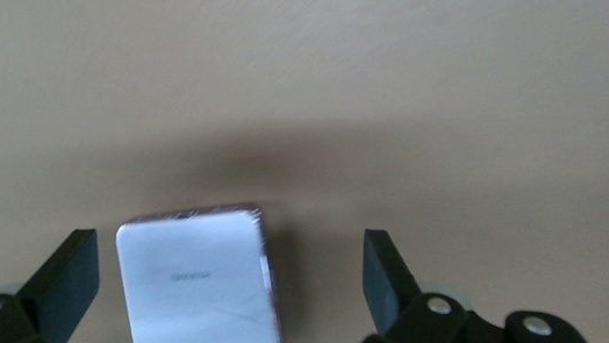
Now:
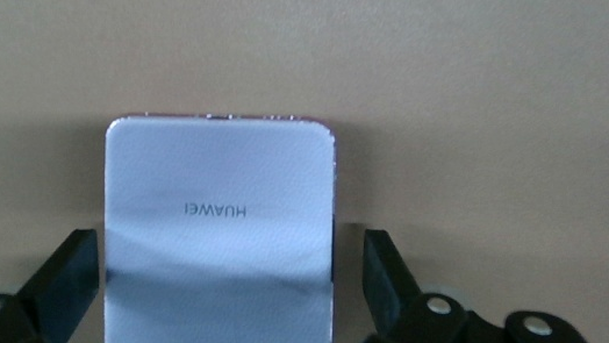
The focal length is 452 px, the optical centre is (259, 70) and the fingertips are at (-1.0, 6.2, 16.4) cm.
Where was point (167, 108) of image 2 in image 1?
[153, 212]
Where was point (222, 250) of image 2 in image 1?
[199, 301]
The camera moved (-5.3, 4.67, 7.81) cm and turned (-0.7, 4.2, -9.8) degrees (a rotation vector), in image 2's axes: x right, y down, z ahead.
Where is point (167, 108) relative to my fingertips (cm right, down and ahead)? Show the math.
In image 1: (153, 212)
Lens distortion: small
Without the rotation = (153, 212) rotated by (0.7, -4.2, 9.8) degrees = (95, 186)
Shift in y = 186 − 108 = 78 px
Pixels from centre = 186 − 70 = 116 px
Depth = (focal length × move down − pixels from centre × move ahead) ÷ shift = (452 × 4.67 − 116 × 7.81) ÷ 78 = (2110.84 − 905.96) ÷ 78 = 1204.88 ÷ 78 = 15.4 cm
Right of the camera = (x − centre x) × depth ÷ focal length = (167 − 259) × 15.4 ÷ 452 = -3.1 cm
Down from the camera = (y − centre y) × depth ÷ focal length = (108 − 70) × 15.4 ÷ 452 = 1.3 cm
From the fingertips = (right, down, depth) − fingertips = (-3.1, 1.3, 15.4) − (-1.0, 6.2, 16.4) = (-2.1, -4.9, -1.0) cm
Between the fingers? no
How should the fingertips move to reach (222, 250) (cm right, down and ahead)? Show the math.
In image 1: (199, 301)
Lens distortion: small
Without the rotation = (199, 301) rotated by (0.7, -4.2, 9.8) degrees = (127, 281)
Shift in x = 127 − 222 = -95 px
Pixels from centre = 127 − 259 = -132 px
Depth = (focal length × move right − pixels from centre × move ahead) ÷ shift = (452 × (-5.3) − (-132) × 7.81) ÷ (-95) = (-2395.6 − (-1030.92)) ÷ (-95) = -1364.68 ÷ (-95) = 14.4 cm
Right of the camera = (x − centre x) × depth ÷ focal length = (222 − 259) × 14.4 ÷ 452 = -1.2 cm
Down from the camera = (y − centre y) × depth ÷ focal length = (250 − 70) × 14.4 ÷ 452 = 5.7 cm
From the fingertips = (right, down, depth) − fingertips = (-1.2, 5.7, 14.4) − (-1.0, 6.2, 16.4) = (-0.2, -0.5, -2.0) cm
Between the fingers? yes
